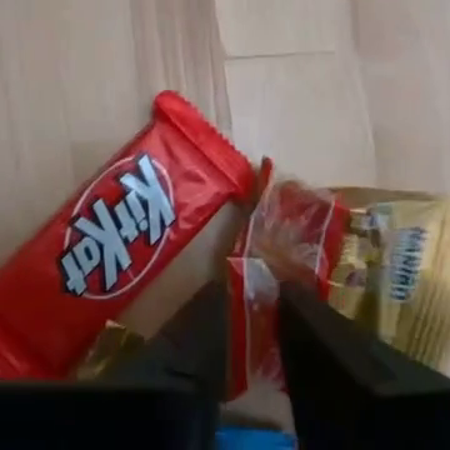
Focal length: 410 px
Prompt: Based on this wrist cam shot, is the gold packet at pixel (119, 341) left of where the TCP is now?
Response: Yes.

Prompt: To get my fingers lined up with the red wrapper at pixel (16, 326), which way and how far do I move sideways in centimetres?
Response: 6.0 cm to the left.

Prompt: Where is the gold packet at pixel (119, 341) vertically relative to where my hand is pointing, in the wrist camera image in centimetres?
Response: 1.0 cm down.

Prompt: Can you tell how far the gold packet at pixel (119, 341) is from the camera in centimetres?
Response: 10.7 cm.

